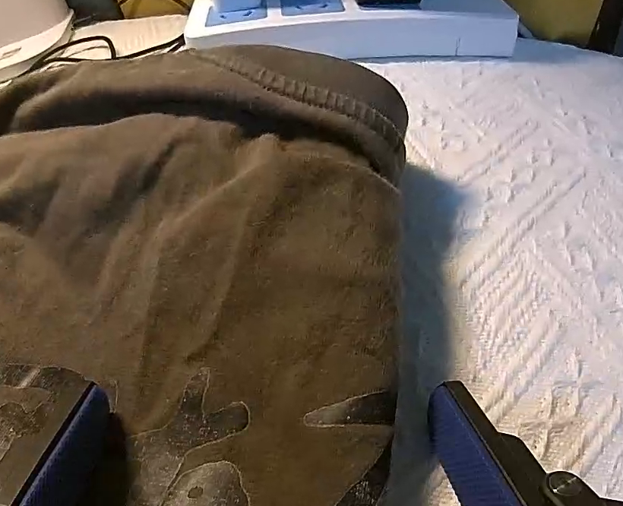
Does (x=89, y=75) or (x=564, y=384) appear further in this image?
(x=89, y=75)

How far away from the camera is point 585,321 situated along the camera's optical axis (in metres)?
0.14

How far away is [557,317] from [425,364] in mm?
50

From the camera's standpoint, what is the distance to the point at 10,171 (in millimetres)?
146

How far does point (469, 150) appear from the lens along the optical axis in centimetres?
19.0

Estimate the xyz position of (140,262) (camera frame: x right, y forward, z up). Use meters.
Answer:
(-0.049, 0.128, -0.003)

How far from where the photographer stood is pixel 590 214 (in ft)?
0.53

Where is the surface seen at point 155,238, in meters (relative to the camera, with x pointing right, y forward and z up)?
(-0.046, 0.131, 0.004)

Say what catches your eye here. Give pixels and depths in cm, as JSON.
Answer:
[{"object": "white textured cloth", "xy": [615, 276], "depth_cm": 14.4}, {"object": "dark olive-brown garment", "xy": [152, 260], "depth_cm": 12.7}, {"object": "white power strip", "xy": [349, 25], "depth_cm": 22.5}]

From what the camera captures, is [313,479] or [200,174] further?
[200,174]

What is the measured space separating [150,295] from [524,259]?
0.12 meters

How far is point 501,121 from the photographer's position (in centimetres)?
20.1

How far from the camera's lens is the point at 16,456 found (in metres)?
0.07

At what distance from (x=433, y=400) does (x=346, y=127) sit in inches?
3.32

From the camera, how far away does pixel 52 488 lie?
0.232 ft

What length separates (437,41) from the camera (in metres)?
0.23

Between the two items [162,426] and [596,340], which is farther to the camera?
[596,340]

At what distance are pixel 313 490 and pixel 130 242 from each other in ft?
0.29
